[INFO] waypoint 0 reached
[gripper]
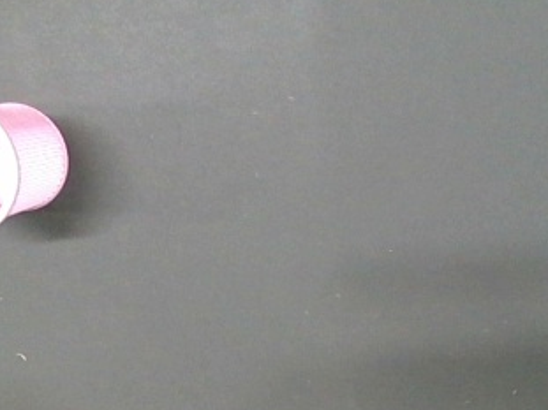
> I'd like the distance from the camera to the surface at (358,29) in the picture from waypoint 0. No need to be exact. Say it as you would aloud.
fifty centimetres
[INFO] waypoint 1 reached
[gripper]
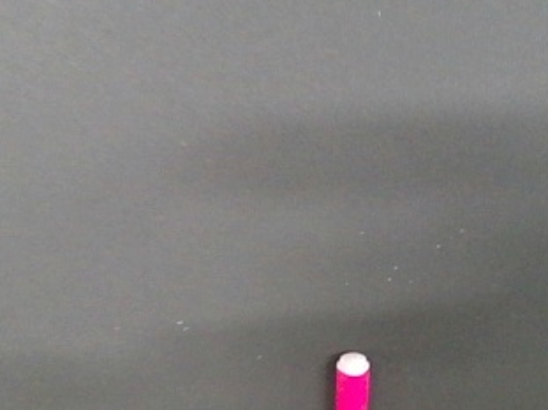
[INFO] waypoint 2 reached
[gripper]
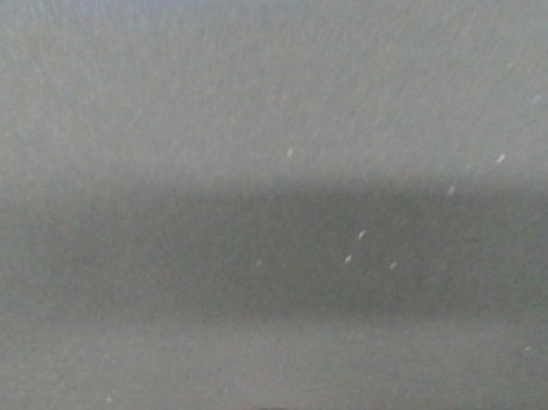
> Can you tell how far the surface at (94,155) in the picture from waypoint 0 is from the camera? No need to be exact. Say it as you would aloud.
fifty-three centimetres
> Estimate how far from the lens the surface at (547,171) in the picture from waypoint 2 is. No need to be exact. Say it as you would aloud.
fifteen centimetres
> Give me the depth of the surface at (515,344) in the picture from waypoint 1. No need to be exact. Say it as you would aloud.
thirty-three centimetres
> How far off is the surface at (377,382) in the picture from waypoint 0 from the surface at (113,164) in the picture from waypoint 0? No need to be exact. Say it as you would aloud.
twenty-seven centimetres
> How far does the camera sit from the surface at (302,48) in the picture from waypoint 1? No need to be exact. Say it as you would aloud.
twenty-nine centimetres
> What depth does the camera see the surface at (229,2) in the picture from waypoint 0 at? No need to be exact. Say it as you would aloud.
fifty centimetres
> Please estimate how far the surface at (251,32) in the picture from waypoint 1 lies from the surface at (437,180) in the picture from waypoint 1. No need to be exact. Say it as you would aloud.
ten centimetres
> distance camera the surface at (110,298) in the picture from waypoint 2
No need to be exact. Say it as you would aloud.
fifteen centimetres
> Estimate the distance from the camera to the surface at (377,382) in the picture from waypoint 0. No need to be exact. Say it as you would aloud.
fifty-three centimetres
